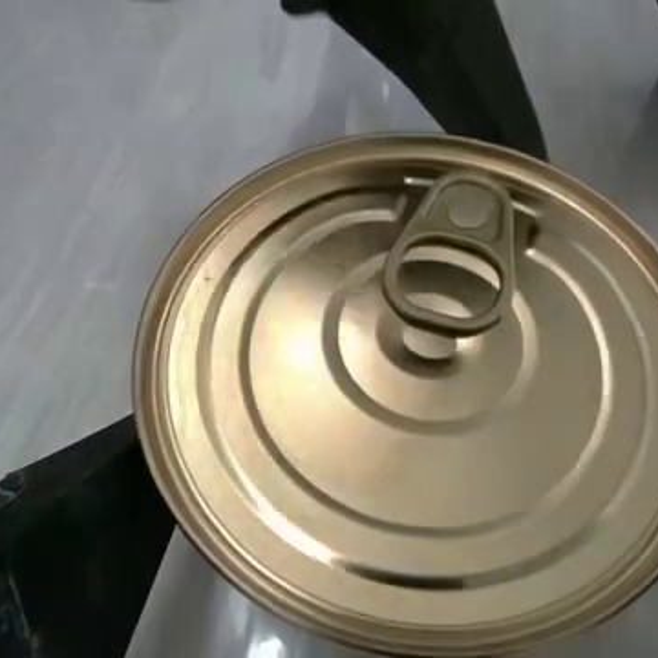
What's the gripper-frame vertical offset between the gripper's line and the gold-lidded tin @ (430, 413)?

In the wrist camera image, the vertical offset of the gold-lidded tin from the gripper's pointing line is 14 millimetres up.

